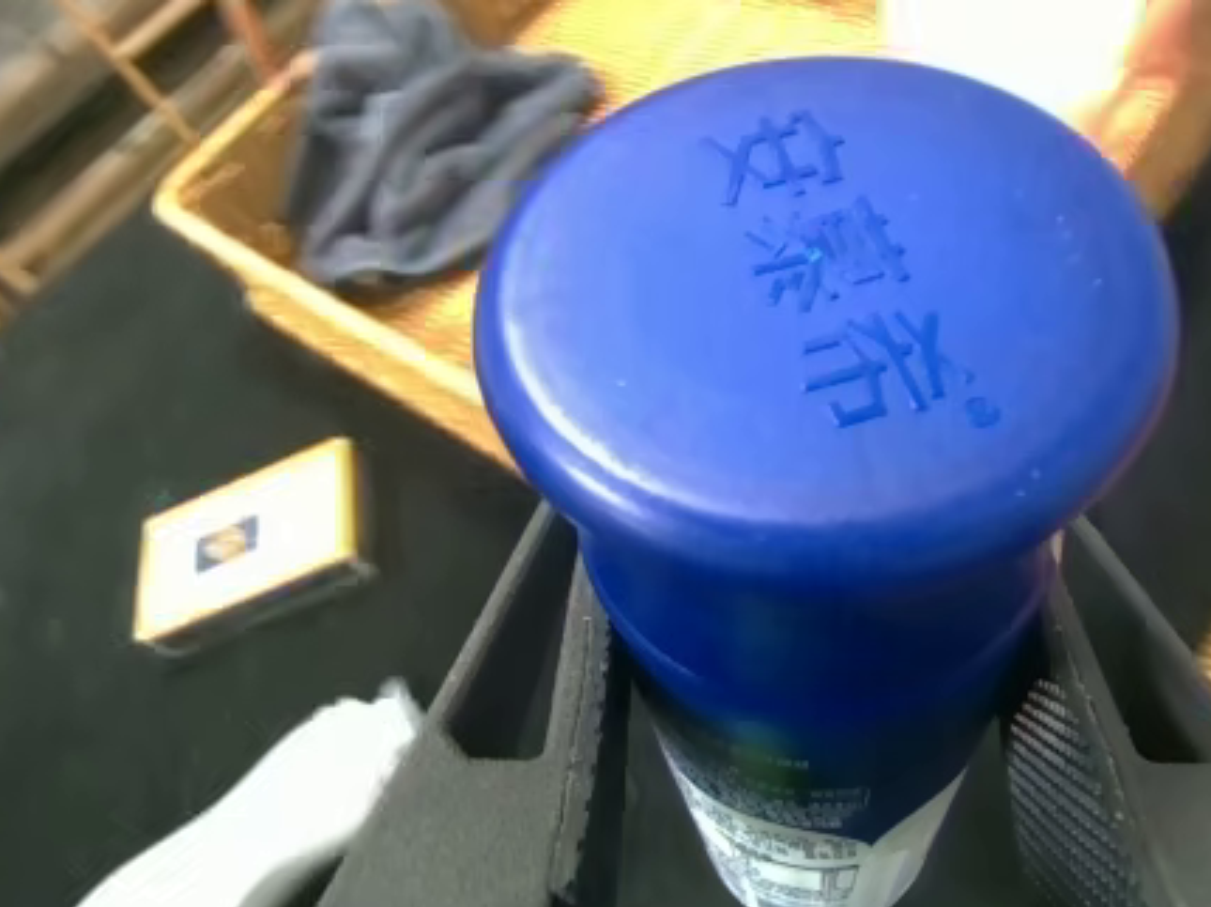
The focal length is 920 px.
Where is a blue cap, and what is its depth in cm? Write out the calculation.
Position in the image: (826, 291)
Edges: (477, 322), (1172, 322)
Size in pixels = 1172 - 477 = 695 px
Actual size ~ 5.2 cm
Depth = focal length * actual size / size in pixels = 920 * 5.2 / 695 = 6.9 cm
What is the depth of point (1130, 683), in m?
0.091
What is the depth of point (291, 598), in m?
0.368
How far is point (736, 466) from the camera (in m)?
0.060
